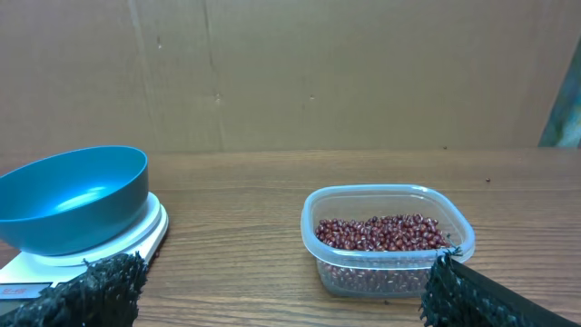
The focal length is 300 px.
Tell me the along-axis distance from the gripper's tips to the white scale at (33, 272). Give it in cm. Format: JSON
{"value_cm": 16.1}
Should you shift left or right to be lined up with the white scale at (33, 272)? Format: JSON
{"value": "left"}
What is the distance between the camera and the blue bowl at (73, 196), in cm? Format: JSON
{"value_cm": 39.8}
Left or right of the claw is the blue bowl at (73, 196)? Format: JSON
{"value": "left"}
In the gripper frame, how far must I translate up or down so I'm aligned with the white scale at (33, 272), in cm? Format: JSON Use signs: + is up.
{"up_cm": -16.6}
